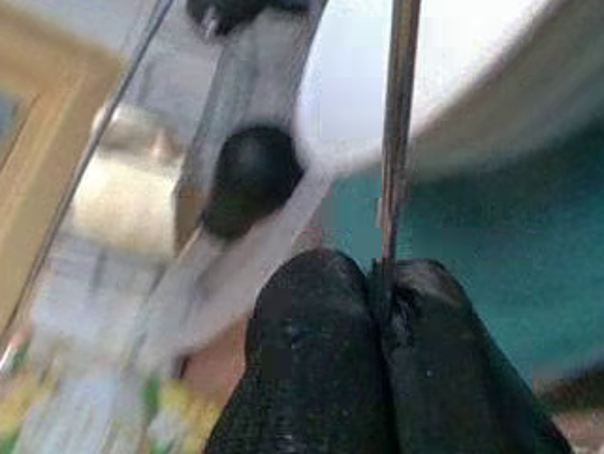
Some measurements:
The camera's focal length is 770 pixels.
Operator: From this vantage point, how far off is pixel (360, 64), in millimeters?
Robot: 267
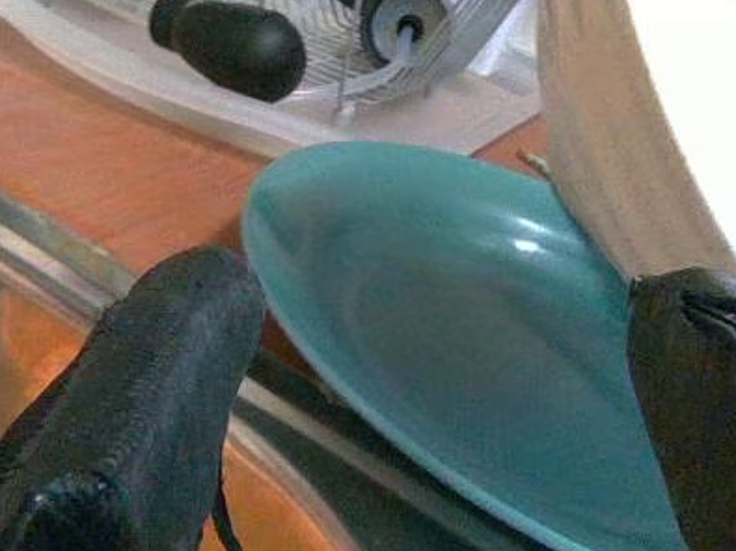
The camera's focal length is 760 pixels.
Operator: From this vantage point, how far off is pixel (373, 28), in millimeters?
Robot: 492
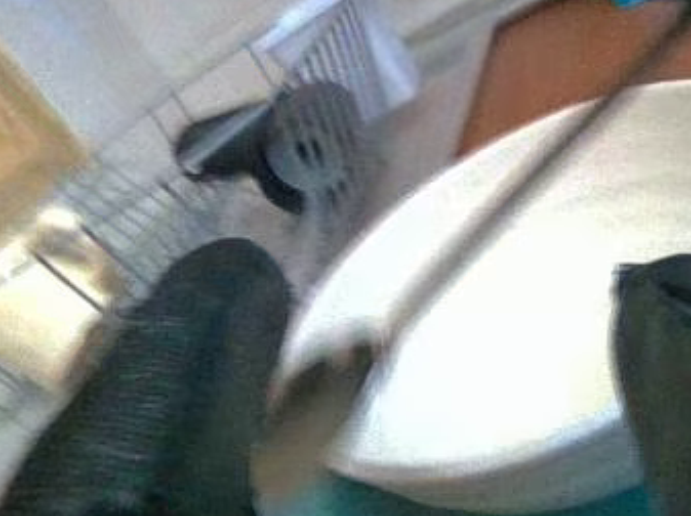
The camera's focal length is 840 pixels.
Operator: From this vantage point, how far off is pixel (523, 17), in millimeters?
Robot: 714
